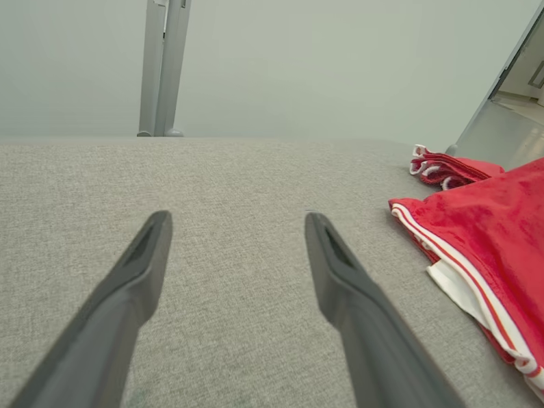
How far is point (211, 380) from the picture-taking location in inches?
6.08

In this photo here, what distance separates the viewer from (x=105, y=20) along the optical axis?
50.0 cm

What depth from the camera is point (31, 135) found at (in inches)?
20.84

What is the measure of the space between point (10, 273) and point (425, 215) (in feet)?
1.063

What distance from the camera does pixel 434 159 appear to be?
1.438 ft

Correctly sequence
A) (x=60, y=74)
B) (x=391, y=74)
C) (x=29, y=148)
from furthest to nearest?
(x=391, y=74), (x=60, y=74), (x=29, y=148)

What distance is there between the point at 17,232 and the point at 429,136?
1178mm

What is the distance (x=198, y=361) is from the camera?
159 mm

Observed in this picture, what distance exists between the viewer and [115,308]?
0.216 ft

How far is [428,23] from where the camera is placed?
2.840 feet

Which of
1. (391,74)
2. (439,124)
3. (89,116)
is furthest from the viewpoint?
(439,124)

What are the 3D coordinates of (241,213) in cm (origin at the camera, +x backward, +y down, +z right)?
(-26.9, 0.7, -2.5)

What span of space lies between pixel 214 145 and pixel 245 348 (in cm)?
26.2

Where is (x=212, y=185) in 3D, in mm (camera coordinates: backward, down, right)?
(-292, -16, -53)

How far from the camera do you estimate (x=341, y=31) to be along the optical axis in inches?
29.60

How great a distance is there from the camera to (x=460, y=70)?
3.350 ft

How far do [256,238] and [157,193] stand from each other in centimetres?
8.8

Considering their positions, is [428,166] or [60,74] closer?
[428,166]

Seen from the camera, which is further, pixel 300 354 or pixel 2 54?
pixel 2 54

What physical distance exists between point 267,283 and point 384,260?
0.358 feet

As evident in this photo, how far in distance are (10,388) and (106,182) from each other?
0.539 ft

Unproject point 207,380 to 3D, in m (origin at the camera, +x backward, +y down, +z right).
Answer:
(-0.154, 0.084, -0.030)
